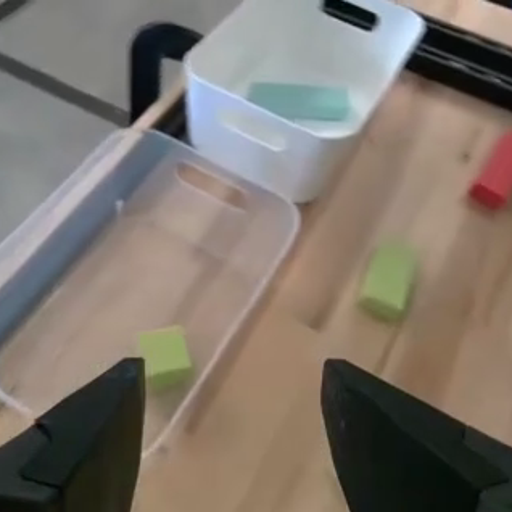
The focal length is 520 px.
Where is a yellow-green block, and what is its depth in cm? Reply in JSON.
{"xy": [161, 343], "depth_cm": 31.7}
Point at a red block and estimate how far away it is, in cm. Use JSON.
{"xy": [511, 155], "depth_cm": 45.2}
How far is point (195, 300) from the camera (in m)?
0.370
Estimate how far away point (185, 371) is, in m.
0.312
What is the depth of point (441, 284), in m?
0.393
